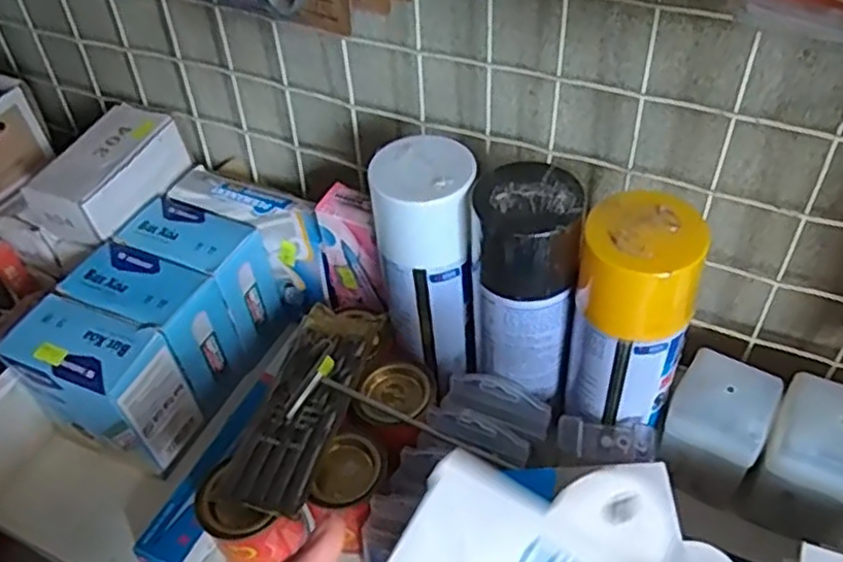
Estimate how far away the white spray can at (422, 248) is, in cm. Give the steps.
Opposite edges: (442, 135), (439, 390)
Real span: about 16.5 cm
Apparent span = sqrt((442 - 439)^2 + (390 - 135)^2) = 255 px
Focal length: about 730 px
Distance = focal length * real span / apparent span = 730 * 16.5 / 255 = 47.2 cm
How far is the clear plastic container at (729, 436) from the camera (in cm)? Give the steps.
Opposite edges: (742, 362), (688, 493)
Real span: about 9.0 cm
Apparent span = sqrt((742 - 688)^2 + (493 - 362)^2) = 142 px
Distance = focal length * real span / apparent span = 730 * 9.0 / 142 = 46.3 cm
